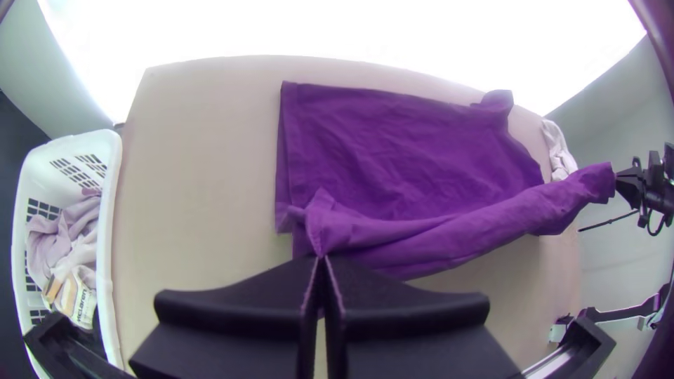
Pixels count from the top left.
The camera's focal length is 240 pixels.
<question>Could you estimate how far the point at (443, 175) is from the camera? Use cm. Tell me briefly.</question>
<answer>Seen from the camera, the point at (443, 175) lies at a depth of 35.6cm.</answer>
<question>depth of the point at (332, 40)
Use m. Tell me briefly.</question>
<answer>The estimated depth of the point at (332, 40) from the camera is 0.436m.</answer>
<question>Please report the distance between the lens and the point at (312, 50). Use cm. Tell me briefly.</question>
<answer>The camera sees the point at (312, 50) at a depth of 41.5cm.</answer>
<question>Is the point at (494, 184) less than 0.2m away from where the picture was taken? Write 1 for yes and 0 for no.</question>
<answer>0</answer>
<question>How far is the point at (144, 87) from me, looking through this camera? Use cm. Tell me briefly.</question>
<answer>Measured from the camera, the point at (144, 87) is 32.1cm away.</answer>
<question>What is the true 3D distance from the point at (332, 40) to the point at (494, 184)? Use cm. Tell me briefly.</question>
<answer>Taking depth into account, the point at (332, 40) and the point at (494, 184) are 43.7cm apart.</answer>
